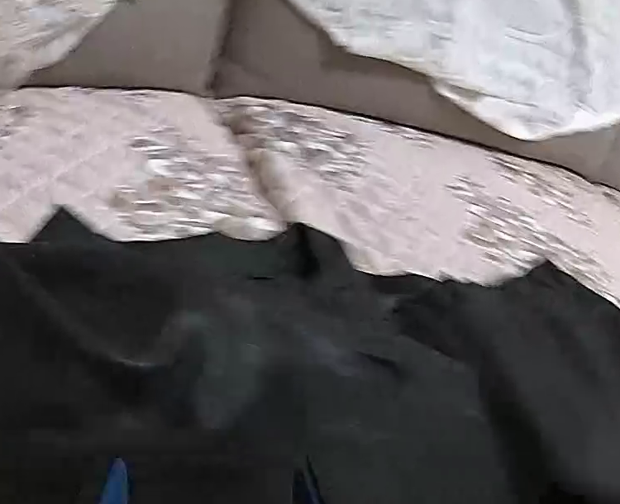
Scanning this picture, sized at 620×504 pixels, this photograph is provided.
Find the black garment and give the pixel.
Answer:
(256, 363)

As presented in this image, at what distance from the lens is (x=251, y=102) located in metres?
0.55

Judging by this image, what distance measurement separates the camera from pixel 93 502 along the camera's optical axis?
0.08 m

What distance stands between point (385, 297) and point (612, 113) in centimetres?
72.1

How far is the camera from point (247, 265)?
0.960ft

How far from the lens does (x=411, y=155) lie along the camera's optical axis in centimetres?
55.1

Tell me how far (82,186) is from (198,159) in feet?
0.36

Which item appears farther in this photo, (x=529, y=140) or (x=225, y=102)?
(x=529, y=140)

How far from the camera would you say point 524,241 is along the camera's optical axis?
0.48m

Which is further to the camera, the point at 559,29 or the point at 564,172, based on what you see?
the point at 564,172

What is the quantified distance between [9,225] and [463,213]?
0.39 metres

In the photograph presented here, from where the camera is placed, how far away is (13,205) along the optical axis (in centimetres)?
28.0

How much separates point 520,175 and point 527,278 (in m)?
0.34

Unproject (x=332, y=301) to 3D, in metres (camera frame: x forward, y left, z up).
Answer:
(0.265, -0.012, -0.026)

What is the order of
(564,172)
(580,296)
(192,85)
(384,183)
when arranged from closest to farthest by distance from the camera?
(580,296) < (384,183) < (192,85) < (564,172)

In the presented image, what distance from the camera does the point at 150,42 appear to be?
18.08 inches

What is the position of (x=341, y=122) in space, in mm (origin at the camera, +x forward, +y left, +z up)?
(560, -38, 145)

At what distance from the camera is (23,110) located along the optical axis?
0.38 metres
